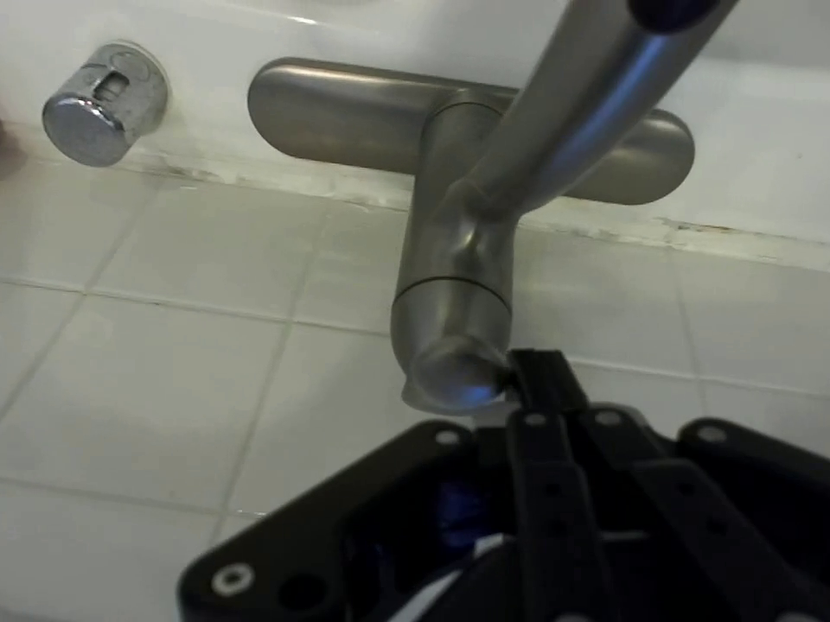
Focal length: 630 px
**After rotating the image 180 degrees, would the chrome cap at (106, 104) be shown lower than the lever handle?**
yes

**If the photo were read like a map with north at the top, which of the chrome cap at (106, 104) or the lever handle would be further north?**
the chrome cap

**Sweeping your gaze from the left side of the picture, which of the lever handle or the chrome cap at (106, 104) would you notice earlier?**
the chrome cap

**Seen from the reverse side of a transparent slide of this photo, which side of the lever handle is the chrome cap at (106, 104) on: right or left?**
right

